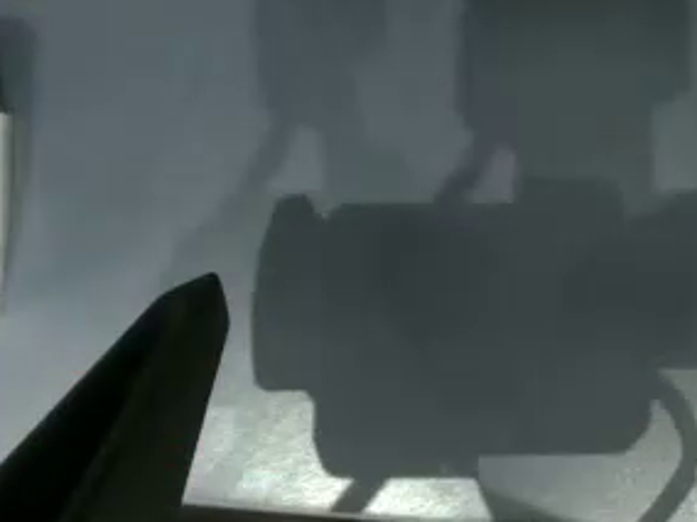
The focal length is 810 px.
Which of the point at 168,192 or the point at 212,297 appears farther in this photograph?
the point at 168,192

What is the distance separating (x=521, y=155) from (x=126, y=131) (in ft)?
0.257

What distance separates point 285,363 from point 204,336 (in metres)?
0.038

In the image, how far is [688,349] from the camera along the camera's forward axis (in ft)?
0.505

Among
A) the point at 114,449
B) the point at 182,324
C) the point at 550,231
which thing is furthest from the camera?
the point at 550,231

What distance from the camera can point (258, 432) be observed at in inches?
6.54

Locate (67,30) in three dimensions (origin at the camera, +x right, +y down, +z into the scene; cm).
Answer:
(-5.3, -4.4, 17.1)

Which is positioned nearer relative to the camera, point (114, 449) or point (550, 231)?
point (114, 449)

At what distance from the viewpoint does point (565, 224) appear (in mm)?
158

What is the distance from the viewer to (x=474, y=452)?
0.159m

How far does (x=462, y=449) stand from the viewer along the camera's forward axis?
0.523 ft

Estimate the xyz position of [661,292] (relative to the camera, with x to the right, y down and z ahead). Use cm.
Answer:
(6.4, 0.6, 15.5)

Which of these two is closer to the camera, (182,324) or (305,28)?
(182,324)

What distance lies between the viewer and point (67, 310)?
17.0cm

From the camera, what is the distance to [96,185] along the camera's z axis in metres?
0.170

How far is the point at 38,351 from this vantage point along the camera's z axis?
0.171m

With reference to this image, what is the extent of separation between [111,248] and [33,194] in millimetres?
19

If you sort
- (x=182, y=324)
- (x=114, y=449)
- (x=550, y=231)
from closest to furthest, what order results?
(x=114, y=449) → (x=182, y=324) → (x=550, y=231)

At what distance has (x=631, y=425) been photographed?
0.508 ft

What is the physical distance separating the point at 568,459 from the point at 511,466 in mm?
12

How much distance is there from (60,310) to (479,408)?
0.086m

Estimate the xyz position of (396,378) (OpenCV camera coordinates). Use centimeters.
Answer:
(1.0, 2.4, 16.2)

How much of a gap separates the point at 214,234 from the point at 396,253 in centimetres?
3.6
